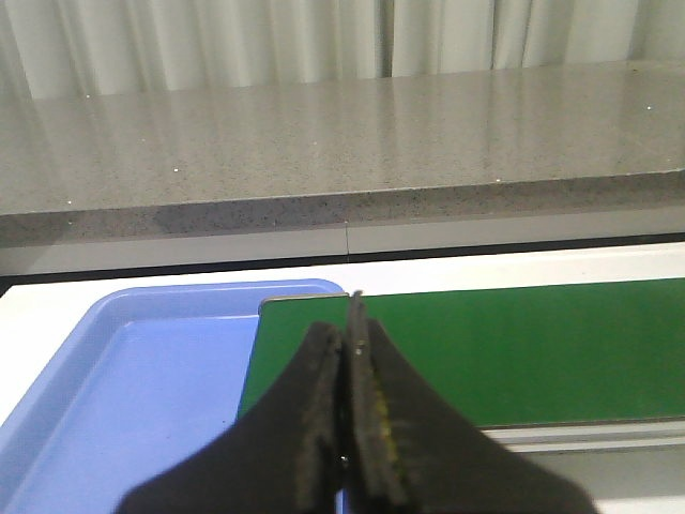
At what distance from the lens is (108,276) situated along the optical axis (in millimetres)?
651

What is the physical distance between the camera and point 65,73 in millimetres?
1075

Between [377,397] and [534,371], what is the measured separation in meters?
0.318

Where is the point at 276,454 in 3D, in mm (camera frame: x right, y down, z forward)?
(-9, 29, 70)

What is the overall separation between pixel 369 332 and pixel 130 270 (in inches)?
23.82

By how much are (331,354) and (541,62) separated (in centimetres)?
114.8

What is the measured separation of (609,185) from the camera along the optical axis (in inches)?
23.52

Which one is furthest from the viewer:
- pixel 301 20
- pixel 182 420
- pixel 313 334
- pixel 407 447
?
pixel 301 20

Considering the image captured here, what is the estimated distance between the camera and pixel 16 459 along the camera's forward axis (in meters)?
0.391

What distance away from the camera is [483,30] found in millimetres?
1046

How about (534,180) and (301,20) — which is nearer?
(534,180)

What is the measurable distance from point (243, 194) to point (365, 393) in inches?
21.37

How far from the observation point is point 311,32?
1031 mm

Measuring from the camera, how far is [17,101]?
1141mm

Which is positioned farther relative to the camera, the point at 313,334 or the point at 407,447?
the point at 313,334

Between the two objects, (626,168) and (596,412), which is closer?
(596,412)

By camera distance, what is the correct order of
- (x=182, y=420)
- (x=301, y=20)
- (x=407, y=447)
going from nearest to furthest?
(x=407, y=447)
(x=182, y=420)
(x=301, y=20)

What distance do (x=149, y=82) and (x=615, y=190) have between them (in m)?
0.892

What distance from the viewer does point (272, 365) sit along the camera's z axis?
393mm

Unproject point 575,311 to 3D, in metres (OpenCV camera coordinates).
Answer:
(0.185, 0.062, 0.421)

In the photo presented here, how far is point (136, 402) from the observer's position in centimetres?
45.4

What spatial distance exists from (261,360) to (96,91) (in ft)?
2.951

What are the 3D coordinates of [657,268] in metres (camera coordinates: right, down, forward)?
(0.347, 0.039, 0.585)
